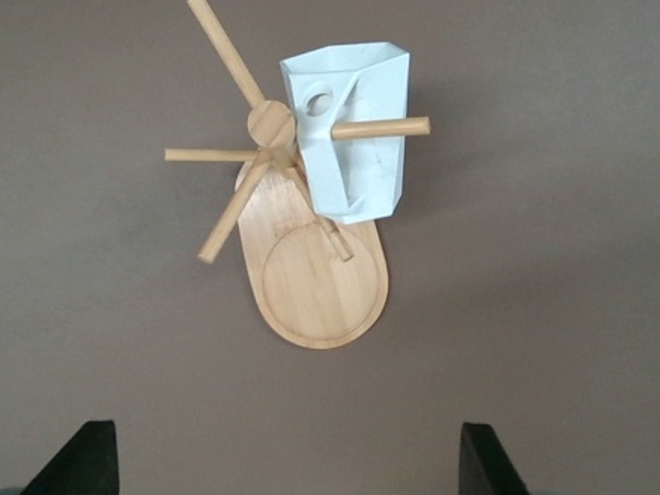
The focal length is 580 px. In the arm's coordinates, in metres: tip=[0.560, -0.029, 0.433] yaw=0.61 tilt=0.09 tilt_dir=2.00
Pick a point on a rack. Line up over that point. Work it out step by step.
Rack: at (320, 285)
Where the gripper would land: (309, 298)
Gap right in the image ≈ 0.012 m
Gap up in the image ≈ 0.014 m
Image right, in the arm's axes = (cos(yaw), sin(yaw)) = (cos(0.61), sin(0.61)) = (0.820, 0.573)
Image up, in the arm's axes = (-sin(yaw), cos(yaw)) = (-0.573, 0.820)
Move = gap right × image right + gap up × image up = 0.012 × (0.820, 0.573) + 0.014 × (-0.573, 0.820) = (0.002, 0.018) m
Target = tip + move = (0.560, -0.029) + (0.002, 0.018) = (0.562, -0.011) m
Length of the move = √(0.002² + 0.018²) = 0.018 m
Already lined up (within 0.02 m)? 0.018 < 0.02, so yes
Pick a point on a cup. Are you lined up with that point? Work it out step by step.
Cup: at (358, 148)
Where the gripper would land: (309, 298)
Gap right in the image ≈ 0.035 m
Gap up in the image ≈ 0.117 m
Image right, in the arm's axes = (cos(yaw), sin(yaw)) = (cos(0.61), sin(0.61)) = (0.820, 0.573)
Image up, in the arm's axes = (-sin(yaw), cos(yaw)) = (-0.573, 0.820)
Move = gap right × image right + gap up × image up = 0.035 × (0.820, 0.573) + 0.117 × (-0.573, 0.820) = (-0.038, 0.116) m
Target = tip + move = (0.560, -0.029) + (-0.038, 0.116) = (0.522, 0.087) m
Length of the move = √((-0.038)² + 0.116²) = 0.122 m
Lined up (within 0.02 m)? 0.122 ≥ 0.02, so no
